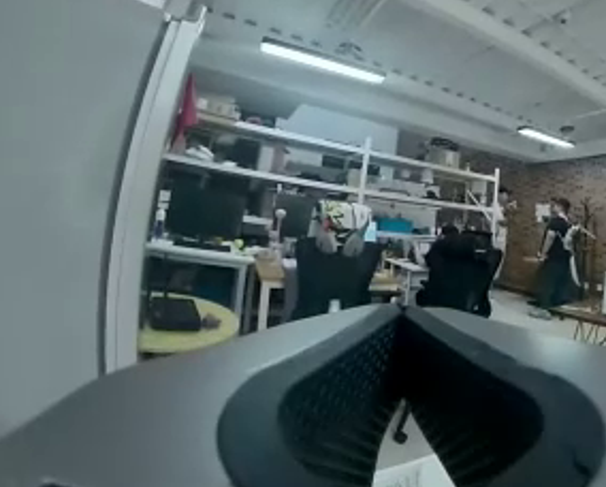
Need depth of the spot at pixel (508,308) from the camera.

approx. 409.7 centimetres

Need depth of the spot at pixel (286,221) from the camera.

approx. 270.1 centimetres

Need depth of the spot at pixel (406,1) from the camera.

approx. 171.0 centimetres

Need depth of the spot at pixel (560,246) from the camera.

approx. 348.6 centimetres

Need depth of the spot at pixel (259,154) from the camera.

approx. 336.1 centimetres

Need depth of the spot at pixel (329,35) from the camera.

approx. 277.4 centimetres

